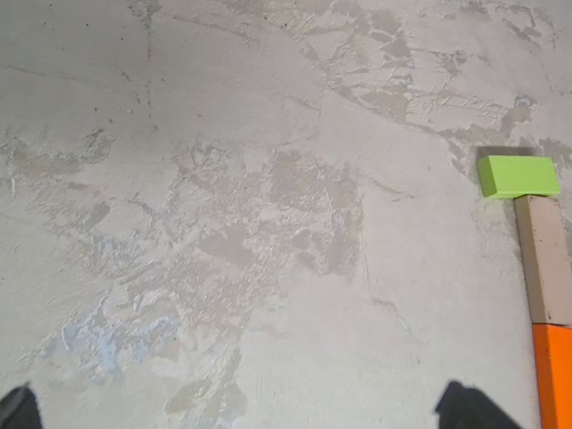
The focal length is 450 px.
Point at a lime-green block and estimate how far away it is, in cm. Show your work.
Pixel: (514, 177)
Edges: (480, 178), (556, 174)
Apparent size = √((556 - 480)² + (178 - 174)²) = 76 px
True size ≈ 6.3 cm
Distance = focal length · true size / apparent size = 450 · 6.3 / 76 = 37.3 cm
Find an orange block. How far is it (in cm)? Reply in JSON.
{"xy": [559, 341], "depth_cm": 31.8}
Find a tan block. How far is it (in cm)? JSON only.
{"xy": [546, 260], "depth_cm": 33.7}
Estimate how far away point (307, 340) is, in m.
0.291
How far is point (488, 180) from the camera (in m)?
0.353
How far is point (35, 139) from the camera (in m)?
0.294
